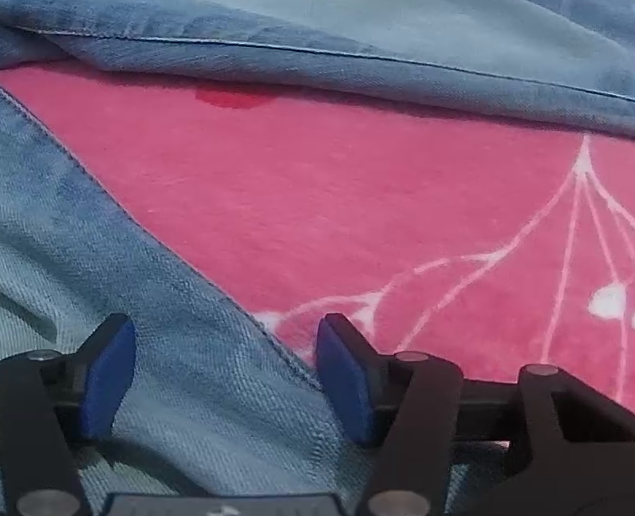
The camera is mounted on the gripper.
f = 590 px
**Question:** Which is closest to the camera between the point at x=79, y=238 and the pink flowered blanket seen at x=452, y=257?
**Answer:** The point at x=79, y=238

**Question:** Has the point at x=285, y=173 got more than 20 in of space between it and the camera? (Y/N)
**Answer:** N

**Question:** Quick one: depth of the point at x=489, y=402?
**Answer:** 3.7 in

